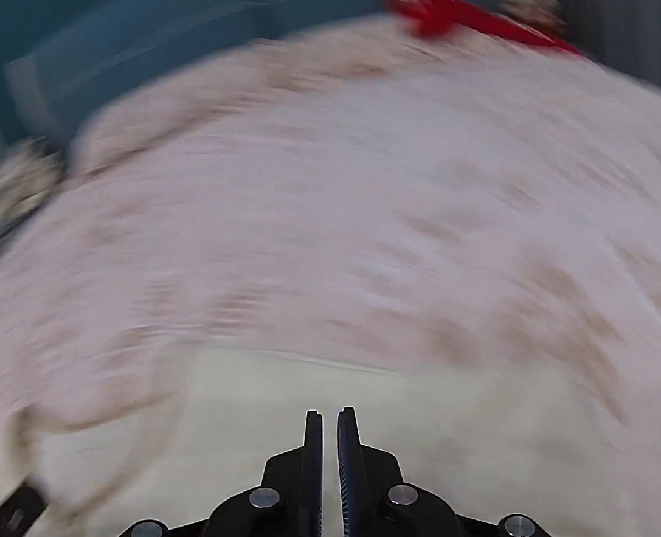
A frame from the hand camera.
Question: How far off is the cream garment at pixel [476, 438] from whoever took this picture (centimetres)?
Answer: 14.6

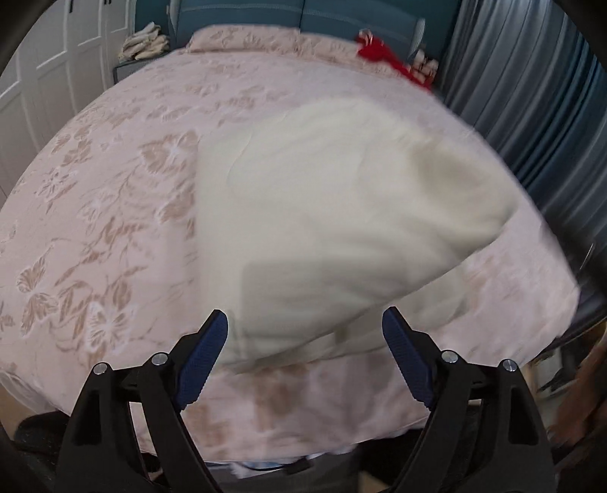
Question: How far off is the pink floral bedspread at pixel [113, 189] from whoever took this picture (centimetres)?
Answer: 26.2

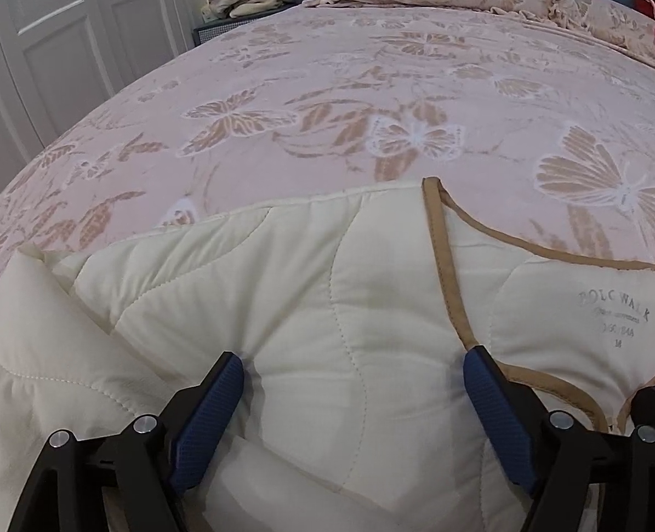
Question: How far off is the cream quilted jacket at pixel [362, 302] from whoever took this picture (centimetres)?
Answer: 12.7

